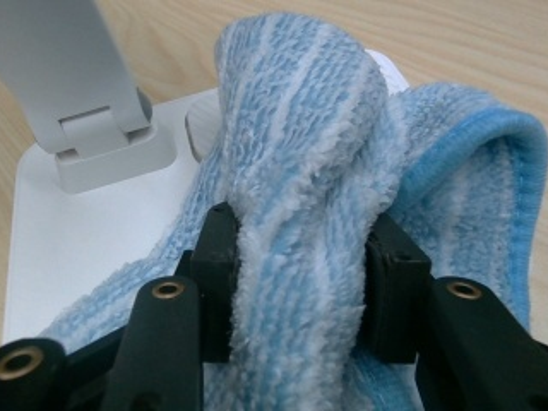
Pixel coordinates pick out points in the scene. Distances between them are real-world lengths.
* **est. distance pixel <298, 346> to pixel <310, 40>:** 6 cm
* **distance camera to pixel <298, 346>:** 7 cm
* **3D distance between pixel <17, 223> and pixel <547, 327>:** 20 cm
